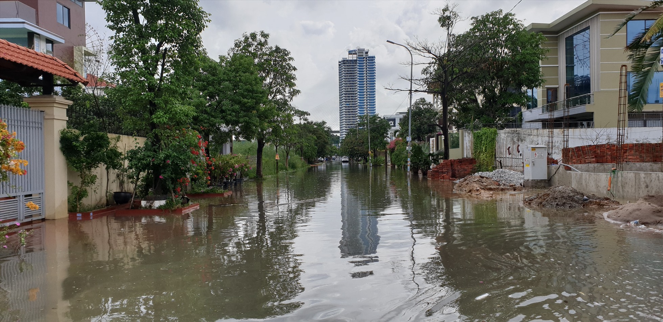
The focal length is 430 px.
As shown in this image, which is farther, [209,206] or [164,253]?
[209,206]

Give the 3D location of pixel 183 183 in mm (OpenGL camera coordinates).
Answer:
(-4715, -708, -13805)

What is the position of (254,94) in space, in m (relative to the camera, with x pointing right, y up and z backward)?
(-4.10, 3.54, -23.14)

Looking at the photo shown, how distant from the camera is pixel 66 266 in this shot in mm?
6812

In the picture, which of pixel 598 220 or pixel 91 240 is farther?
pixel 598 220

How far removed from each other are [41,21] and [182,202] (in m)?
25.8

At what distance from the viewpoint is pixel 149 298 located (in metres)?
5.24

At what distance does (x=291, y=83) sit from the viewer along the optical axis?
31.8 m

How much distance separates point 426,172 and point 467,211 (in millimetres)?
21965

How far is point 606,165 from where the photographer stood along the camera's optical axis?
18.6 m

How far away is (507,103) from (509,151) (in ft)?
40.0

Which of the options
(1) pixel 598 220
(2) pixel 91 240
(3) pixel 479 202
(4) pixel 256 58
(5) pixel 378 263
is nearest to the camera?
(5) pixel 378 263

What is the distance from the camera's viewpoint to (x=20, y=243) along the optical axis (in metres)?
8.35

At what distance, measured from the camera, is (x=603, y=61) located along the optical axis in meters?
34.4

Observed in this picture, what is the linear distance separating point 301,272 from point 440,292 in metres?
2.04

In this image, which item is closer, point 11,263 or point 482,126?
point 11,263

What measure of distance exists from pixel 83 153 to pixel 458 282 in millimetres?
11233

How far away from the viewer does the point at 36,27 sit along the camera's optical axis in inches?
1129

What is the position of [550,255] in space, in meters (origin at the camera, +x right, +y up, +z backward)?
(3.56, -1.54, -7.01)

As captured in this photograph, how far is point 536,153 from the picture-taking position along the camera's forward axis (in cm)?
1938

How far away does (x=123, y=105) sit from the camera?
13.4 metres

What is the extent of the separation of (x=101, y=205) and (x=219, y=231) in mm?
6662

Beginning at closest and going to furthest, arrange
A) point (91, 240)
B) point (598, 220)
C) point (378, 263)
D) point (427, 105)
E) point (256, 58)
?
point (378, 263), point (91, 240), point (598, 220), point (256, 58), point (427, 105)
